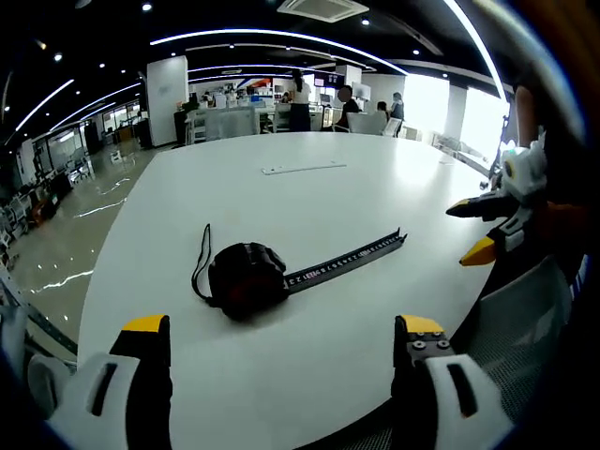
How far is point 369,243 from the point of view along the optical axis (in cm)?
34.9

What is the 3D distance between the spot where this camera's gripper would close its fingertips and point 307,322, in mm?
126

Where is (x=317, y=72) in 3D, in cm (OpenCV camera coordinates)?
(48.9, -302.7, 300.1)

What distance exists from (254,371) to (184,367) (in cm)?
8.4

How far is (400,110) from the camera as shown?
10.989 feet

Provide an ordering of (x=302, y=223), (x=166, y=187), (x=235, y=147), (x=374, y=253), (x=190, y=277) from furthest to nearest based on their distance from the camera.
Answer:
(x=235, y=147) → (x=166, y=187) → (x=302, y=223) → (x=374, y=253) → (x=190, y=277)

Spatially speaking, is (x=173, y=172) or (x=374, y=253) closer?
(x=374, y=253)

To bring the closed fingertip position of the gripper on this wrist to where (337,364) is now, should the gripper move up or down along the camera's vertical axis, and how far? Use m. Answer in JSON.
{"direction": "down", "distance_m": 0.096}

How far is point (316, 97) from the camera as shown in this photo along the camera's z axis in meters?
3.291

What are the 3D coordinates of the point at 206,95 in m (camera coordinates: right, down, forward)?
(-2.509, -3.874, 4.482)

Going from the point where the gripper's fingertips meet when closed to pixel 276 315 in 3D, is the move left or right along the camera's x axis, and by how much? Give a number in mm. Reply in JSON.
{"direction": "left", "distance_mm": 24}

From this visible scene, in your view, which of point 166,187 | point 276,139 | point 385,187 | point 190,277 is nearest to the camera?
point 190,277

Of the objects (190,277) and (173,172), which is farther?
(173,172)

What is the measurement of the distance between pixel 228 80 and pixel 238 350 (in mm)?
7213

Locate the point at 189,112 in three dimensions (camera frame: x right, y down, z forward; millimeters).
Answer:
(-1525, -1702, 2311)

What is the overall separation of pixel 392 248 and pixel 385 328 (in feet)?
0.523

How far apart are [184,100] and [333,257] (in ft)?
18.288

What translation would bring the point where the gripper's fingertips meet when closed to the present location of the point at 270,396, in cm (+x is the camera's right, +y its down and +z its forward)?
(-2.6, 11.6, 3.4)

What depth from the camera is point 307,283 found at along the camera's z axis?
265 mm

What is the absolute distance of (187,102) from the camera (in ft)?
8.643

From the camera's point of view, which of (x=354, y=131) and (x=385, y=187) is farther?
(x=354, y=131)

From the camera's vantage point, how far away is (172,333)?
7.57 inches

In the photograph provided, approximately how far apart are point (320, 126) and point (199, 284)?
369.6cm

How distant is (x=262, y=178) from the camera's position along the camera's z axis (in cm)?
55.4

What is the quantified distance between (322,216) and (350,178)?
24.7 centimetres

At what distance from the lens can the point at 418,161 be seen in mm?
909

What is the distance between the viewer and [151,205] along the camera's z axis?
0.424 metres
